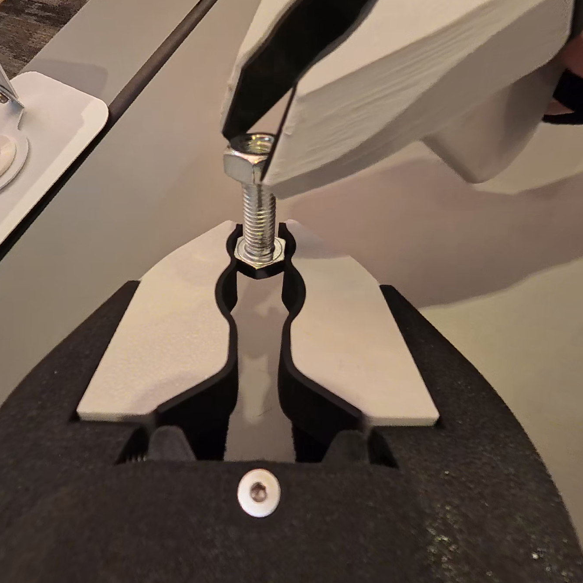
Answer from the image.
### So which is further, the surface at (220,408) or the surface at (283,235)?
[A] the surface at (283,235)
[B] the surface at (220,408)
A

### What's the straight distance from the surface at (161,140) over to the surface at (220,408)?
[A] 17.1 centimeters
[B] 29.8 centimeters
B

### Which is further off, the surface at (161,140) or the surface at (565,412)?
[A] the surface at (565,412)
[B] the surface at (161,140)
B

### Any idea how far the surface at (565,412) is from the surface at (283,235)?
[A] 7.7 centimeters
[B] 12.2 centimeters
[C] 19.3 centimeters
C

